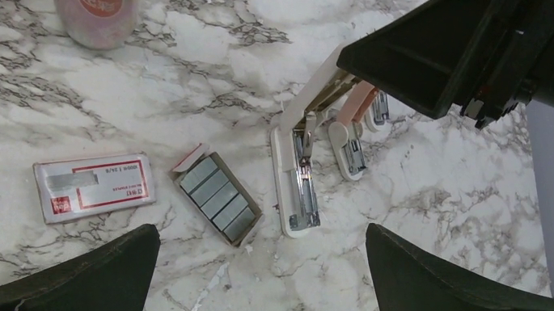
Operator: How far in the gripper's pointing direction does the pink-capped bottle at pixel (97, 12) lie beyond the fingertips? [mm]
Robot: 132 millimeters from the fingertips.
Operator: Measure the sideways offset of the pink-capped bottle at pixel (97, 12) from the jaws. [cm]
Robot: Roughly 9.9 centimeters left for the pink-capped bottle at pixel (97, 12).
